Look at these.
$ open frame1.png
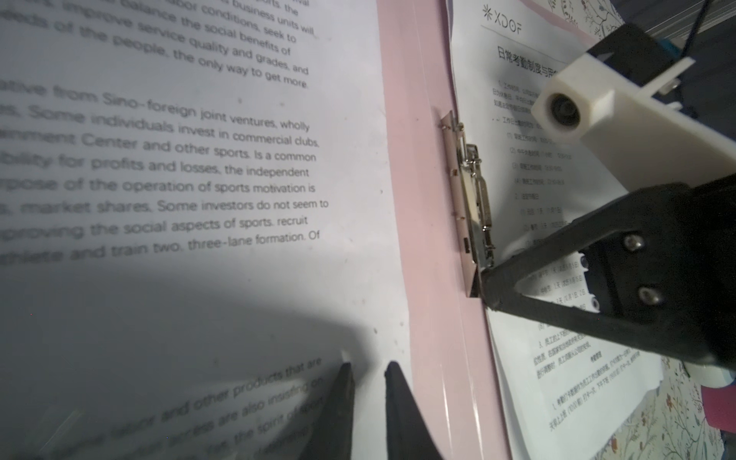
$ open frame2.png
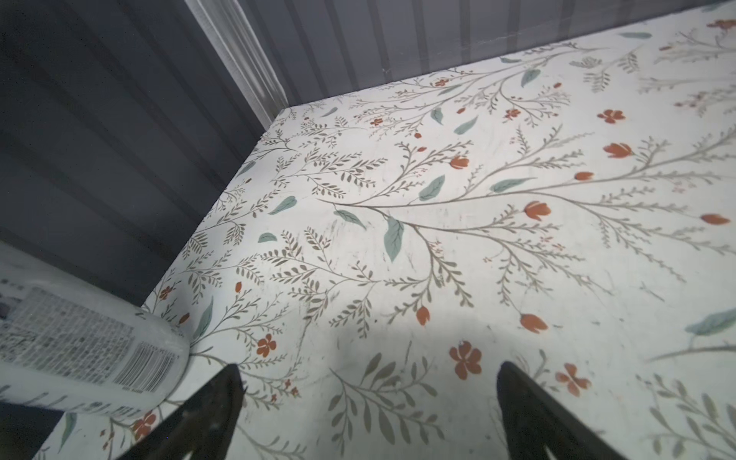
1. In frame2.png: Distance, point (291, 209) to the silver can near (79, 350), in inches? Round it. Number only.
6
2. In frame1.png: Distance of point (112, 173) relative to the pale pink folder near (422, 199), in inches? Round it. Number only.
4
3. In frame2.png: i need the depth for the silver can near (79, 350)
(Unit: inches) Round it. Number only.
5
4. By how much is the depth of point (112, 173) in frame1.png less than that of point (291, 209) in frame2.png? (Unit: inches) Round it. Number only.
7
